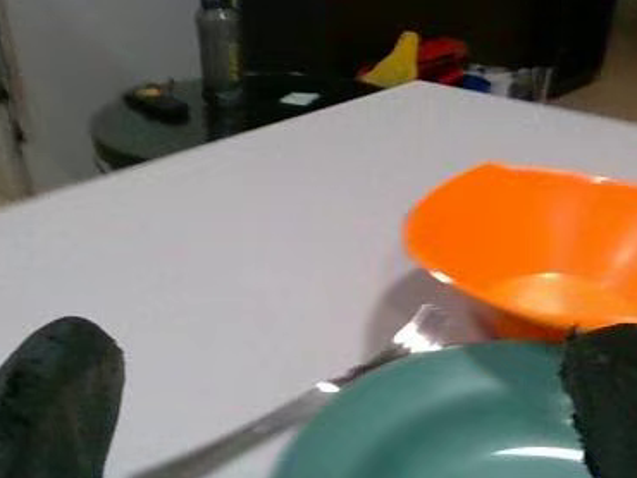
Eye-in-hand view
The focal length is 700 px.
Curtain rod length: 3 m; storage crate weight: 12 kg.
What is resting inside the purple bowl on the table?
The bowl is orange, and it appears empty.
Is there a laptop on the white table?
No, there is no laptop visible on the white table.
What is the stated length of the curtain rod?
The stated length of the curtain rod is 3 m.
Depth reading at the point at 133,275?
0.448 m
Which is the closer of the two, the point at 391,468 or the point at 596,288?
The point at 391,468
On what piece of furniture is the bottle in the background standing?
The bottle is standing on the dark round table.
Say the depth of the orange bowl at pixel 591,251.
0.407 m
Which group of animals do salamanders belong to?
Amphibians.
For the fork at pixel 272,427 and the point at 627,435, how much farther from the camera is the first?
0.228 m
